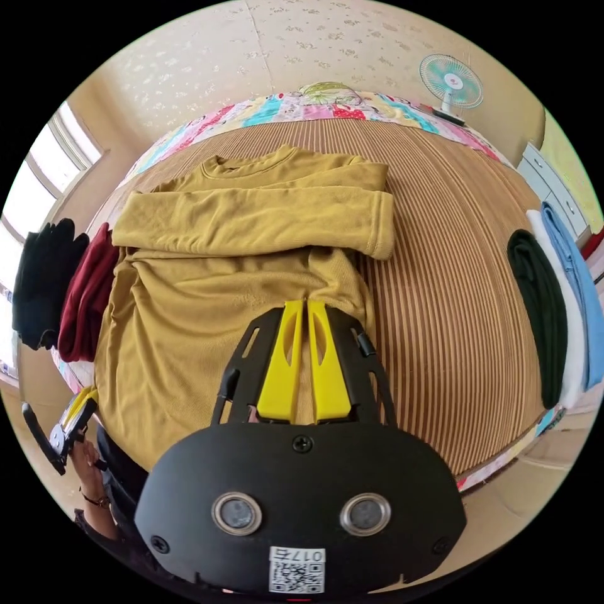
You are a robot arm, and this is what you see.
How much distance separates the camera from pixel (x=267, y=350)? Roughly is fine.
8 cm.
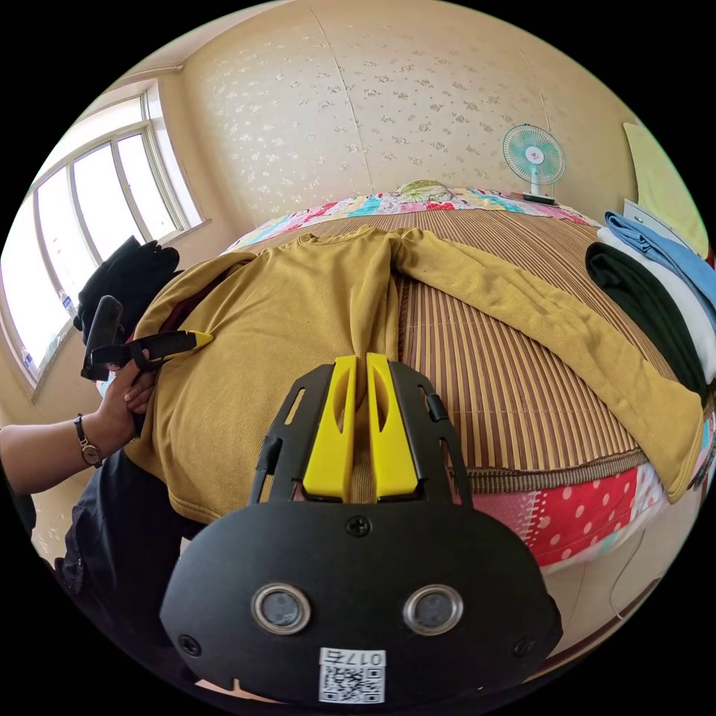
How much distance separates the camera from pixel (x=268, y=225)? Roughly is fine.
129 cm.
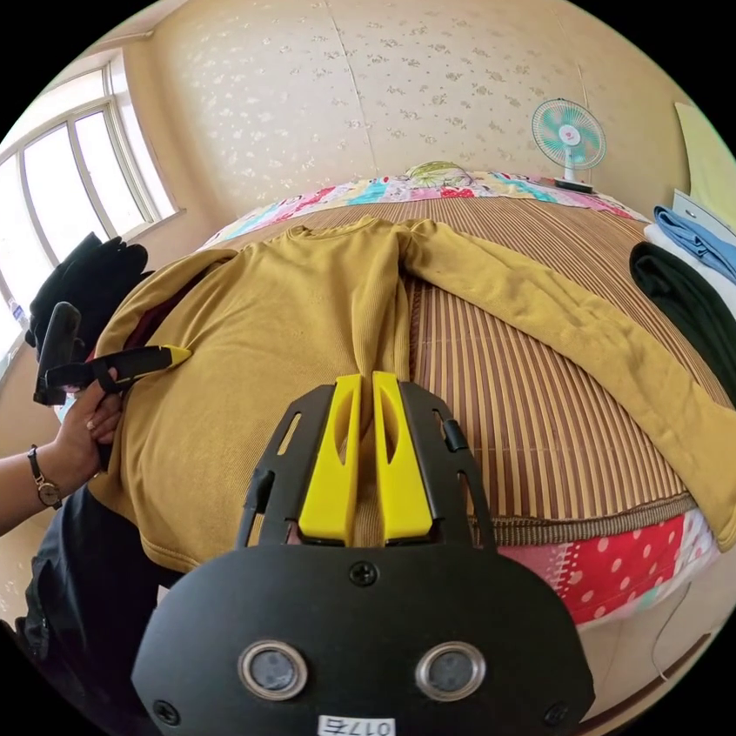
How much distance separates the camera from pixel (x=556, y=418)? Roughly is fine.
13 cm.
